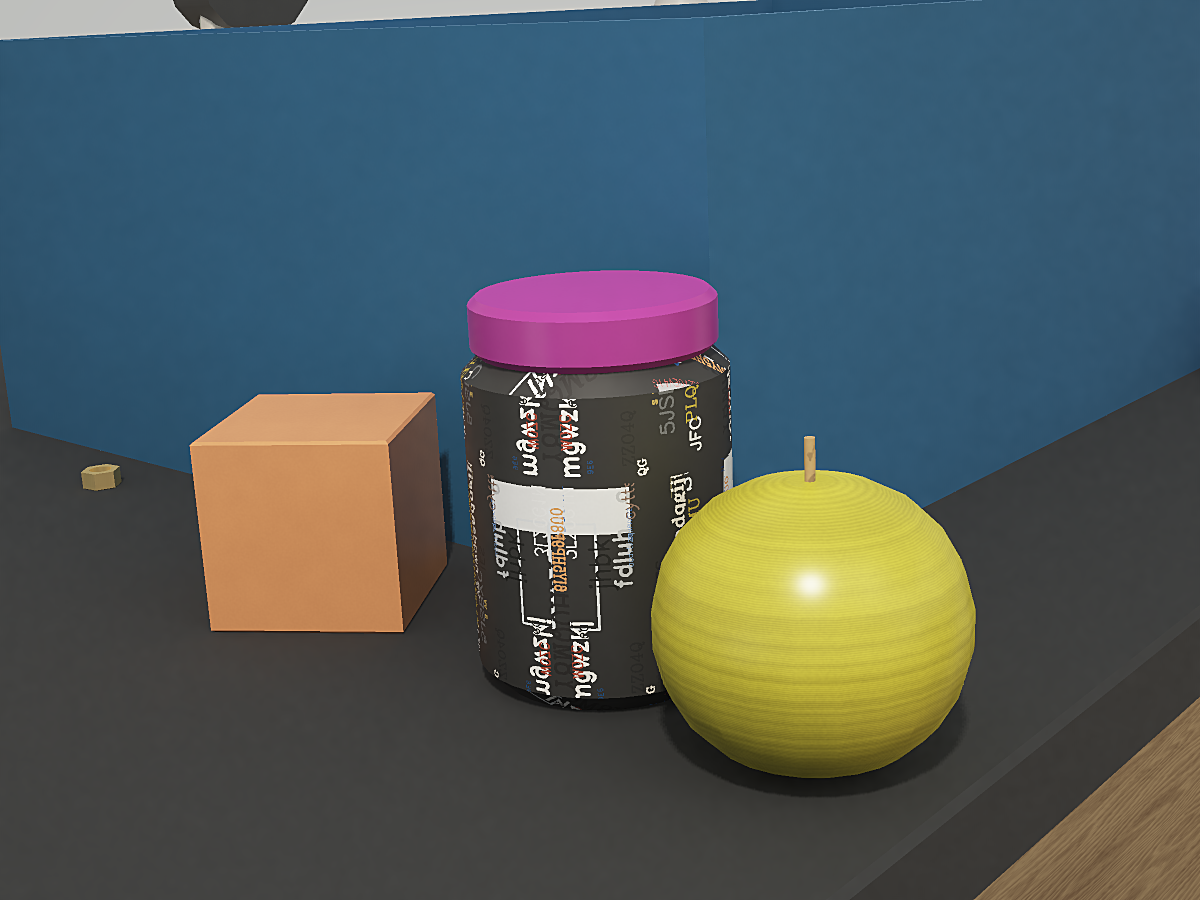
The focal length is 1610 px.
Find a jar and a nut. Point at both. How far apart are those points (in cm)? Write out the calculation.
Jar: at (587, 471), depth ≈ 39.1 cm
Nut: at (101, 477), depth ≈ 62.8 cm
Offset in the image plane ≈ 19.1 cm
Depth offset = 62.8 − 39.1 = 23.7 cm
Total distance = √(offset in the image plane² + depth offset²) = √(19.1² + 23.7²) = 30.4 cm
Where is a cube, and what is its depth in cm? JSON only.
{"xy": [321, 512], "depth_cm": 46.4}
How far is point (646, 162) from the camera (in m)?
0.456
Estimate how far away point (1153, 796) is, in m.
2.244
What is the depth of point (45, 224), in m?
0.674
